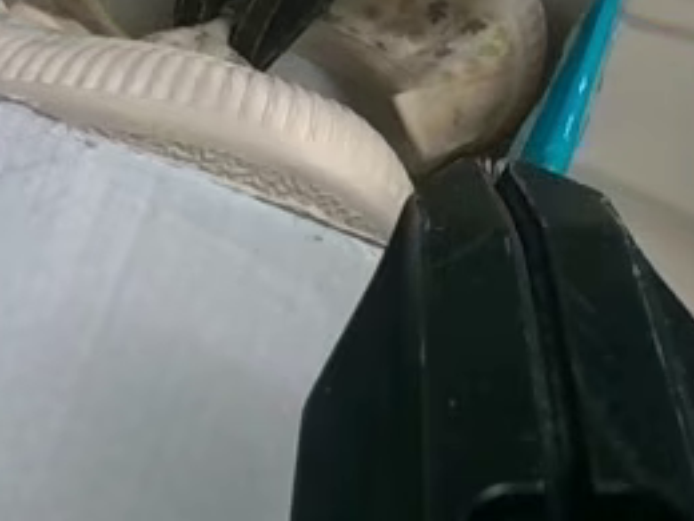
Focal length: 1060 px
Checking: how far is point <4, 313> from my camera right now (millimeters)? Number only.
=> 171
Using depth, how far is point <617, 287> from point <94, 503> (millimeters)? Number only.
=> 120
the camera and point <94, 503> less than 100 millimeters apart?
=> Nope
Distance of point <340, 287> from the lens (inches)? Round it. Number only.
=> 6
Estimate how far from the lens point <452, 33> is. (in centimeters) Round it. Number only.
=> 24
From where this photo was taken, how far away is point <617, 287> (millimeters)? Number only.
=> 71
